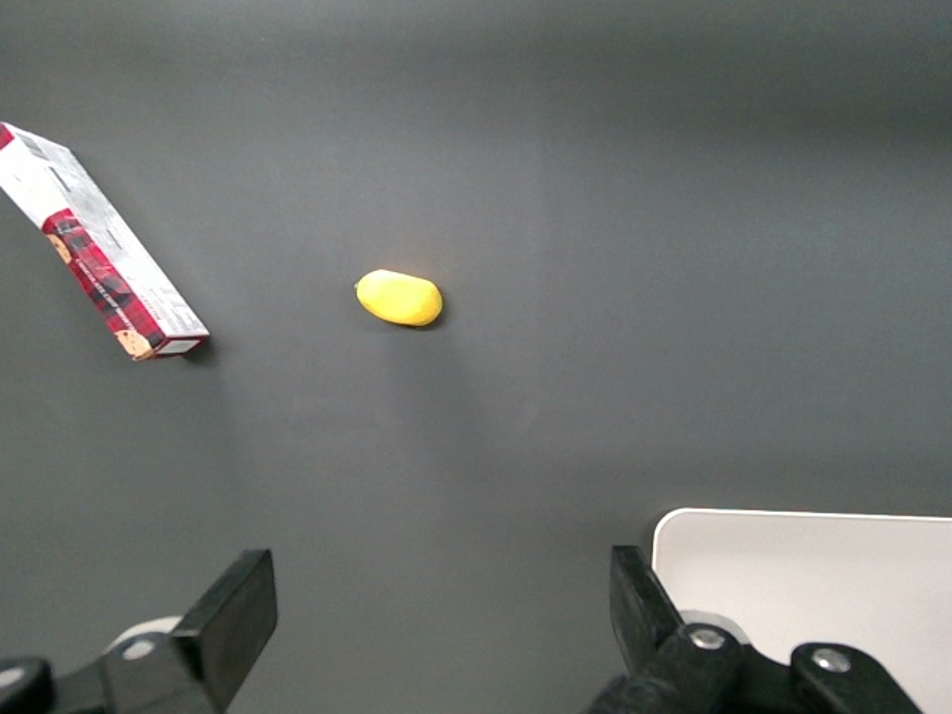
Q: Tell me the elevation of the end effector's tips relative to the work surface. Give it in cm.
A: The tips are 42.8 centimetres up.
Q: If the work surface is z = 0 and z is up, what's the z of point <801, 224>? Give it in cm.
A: Its height is 0.0 centimetres.
